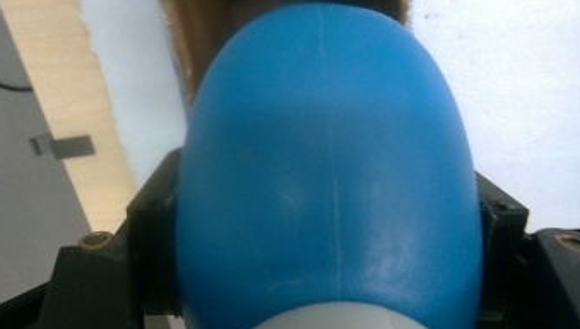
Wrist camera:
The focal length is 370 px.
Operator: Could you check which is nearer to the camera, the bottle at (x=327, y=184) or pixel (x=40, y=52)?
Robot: The bottle at (x=327, y=184)
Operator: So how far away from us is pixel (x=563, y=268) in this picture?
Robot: 0.066 m
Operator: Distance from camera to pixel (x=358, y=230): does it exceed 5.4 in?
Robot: No
